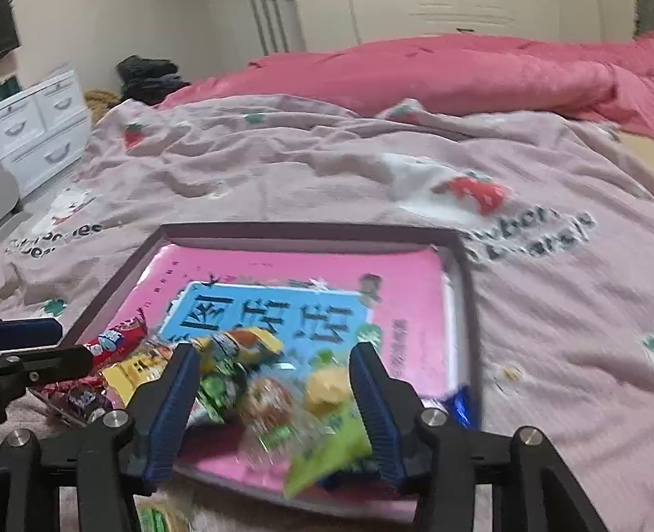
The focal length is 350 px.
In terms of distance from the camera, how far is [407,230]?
0.965 ft

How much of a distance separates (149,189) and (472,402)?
0.467 meters

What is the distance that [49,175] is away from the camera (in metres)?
1.063

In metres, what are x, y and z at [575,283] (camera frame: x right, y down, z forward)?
(0.203, 0.015, 0.229)

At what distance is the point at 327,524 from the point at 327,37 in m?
2.682

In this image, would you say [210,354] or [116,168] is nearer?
[210,354]

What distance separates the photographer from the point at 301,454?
0.147m

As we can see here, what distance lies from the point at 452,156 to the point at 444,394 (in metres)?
0.303

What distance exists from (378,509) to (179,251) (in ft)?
0.995

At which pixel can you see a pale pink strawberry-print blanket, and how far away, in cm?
(564, 295), 22.5 cm

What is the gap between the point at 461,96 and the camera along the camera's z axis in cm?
57.0

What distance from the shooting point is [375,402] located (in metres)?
0.091

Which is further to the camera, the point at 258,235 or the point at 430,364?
the point at 258,235

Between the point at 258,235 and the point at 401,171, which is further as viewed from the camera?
the point at 401,171

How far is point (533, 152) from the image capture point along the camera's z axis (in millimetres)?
386

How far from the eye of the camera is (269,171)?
1.416 ft

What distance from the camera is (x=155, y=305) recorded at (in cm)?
28.6

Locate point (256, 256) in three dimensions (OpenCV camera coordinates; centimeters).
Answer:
(-6.7, -0.9, 32.6)
